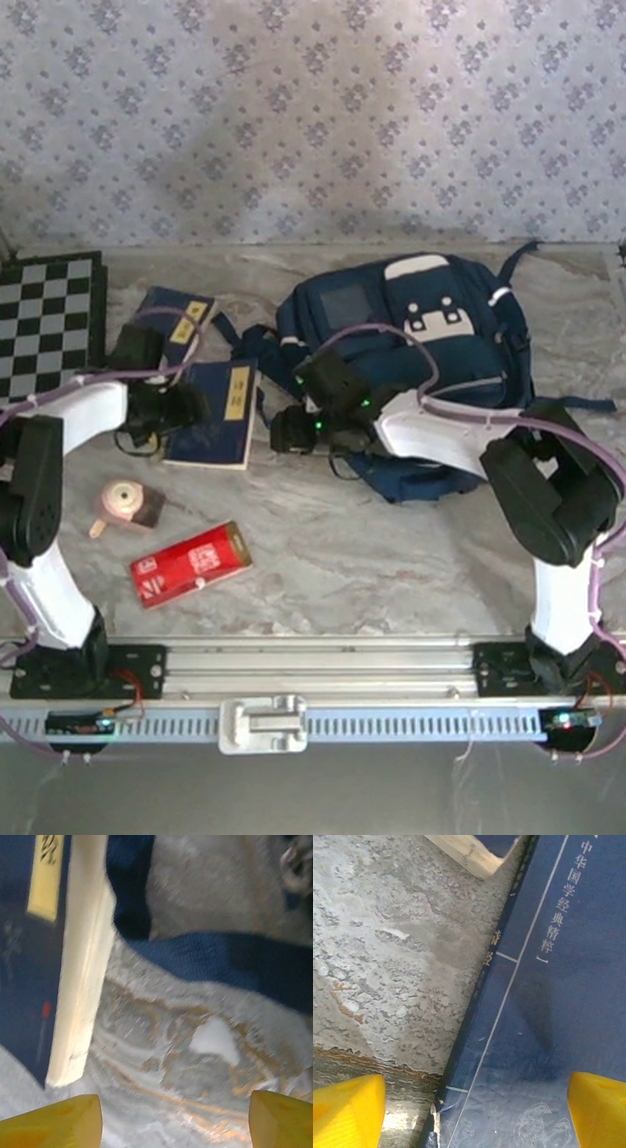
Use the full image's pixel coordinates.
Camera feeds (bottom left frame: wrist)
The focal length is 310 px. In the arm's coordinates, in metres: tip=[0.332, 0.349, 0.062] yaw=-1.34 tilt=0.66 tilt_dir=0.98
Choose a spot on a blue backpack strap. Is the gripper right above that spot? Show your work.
Blue backpack strap: at (235, 957)
Where the gripper would land: (221, 1076)
Offset right in the picture ≈ 0.007 m
Offset up in the picture ≈ 0.048 m
Picture right, in the arm's axes = (cos(yaw), sin(yaw)) = (cos(-1.34), sin(-1.34)) = (0.229, -0.973)
Picture up, in the arm's axes = (-sin(yaw), cos(yaw)) = (0.973, 0.229)
Move = offset right · picture right + offset up · picture up = 0.007 · (0.229, -0.973) + 0.048 · (0.973, 0.229) = (0.048, 0.004) m
Goal = tip + move = (0.332, 0.349) + (0.048, 0.004) = (0.380, 0.353) m
Distance to move = √(0.048² + 0.004²) = 0.048 m
Lined up (within 0.02 m)? 0.048 ≥ 0.02, so no
